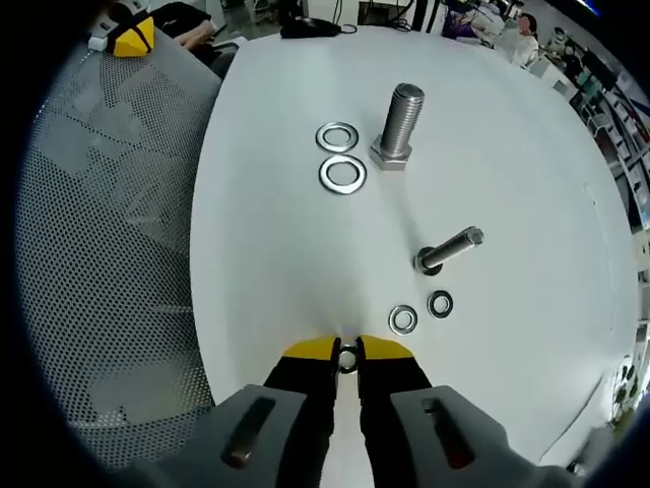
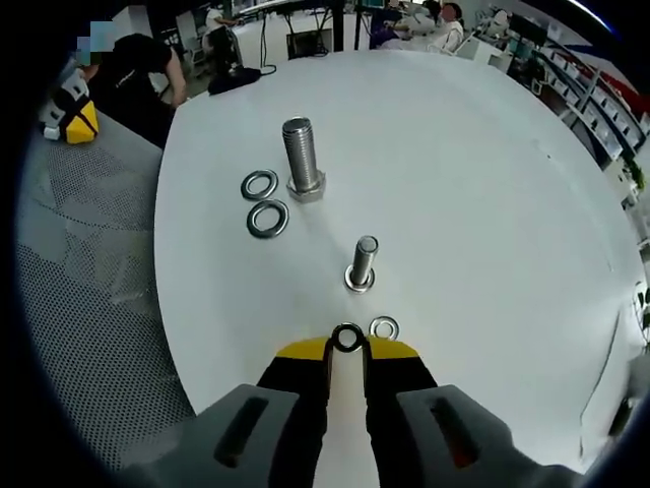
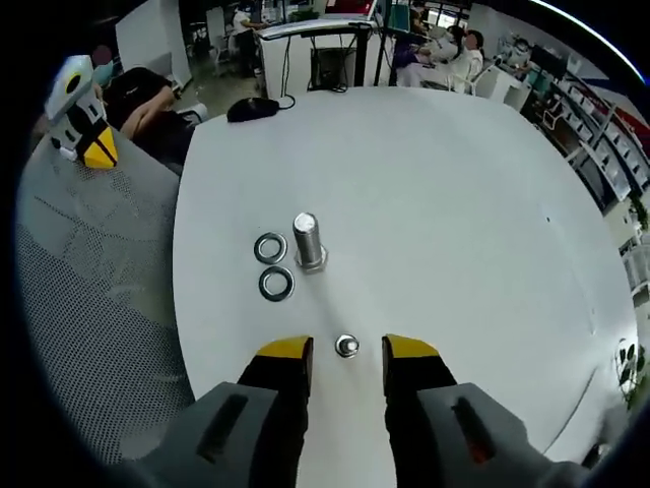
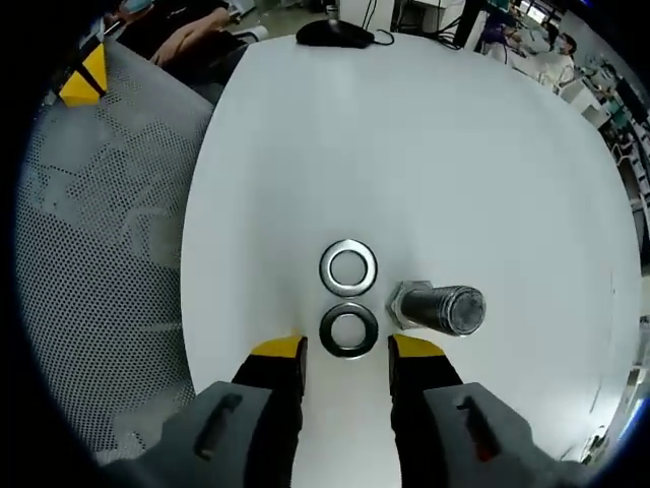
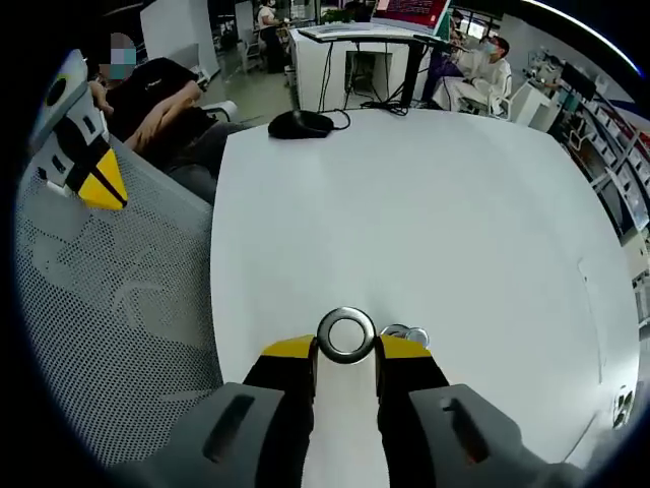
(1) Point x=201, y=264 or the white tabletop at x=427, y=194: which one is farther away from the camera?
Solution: The white tabletop at x=427, y=194
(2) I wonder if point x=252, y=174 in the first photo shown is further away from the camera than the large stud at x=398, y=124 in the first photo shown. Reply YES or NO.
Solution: YES
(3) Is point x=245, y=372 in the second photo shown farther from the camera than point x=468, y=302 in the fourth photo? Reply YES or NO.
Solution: YES
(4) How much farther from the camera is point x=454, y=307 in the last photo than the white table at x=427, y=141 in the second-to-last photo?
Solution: 3.5 centimeters
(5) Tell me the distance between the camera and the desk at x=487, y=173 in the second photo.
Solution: Approximately 19.3 centimeters
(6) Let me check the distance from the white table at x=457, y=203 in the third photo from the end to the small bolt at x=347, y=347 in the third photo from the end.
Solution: Approximately 22.7 centimeters
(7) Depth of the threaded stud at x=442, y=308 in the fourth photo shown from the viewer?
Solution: Approximately 7.1 centimeters
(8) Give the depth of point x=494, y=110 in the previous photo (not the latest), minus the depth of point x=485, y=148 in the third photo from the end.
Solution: -15.5 centimeters
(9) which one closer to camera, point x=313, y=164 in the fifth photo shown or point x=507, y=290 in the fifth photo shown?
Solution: Point x=507, y=290 in the fifth photo shown
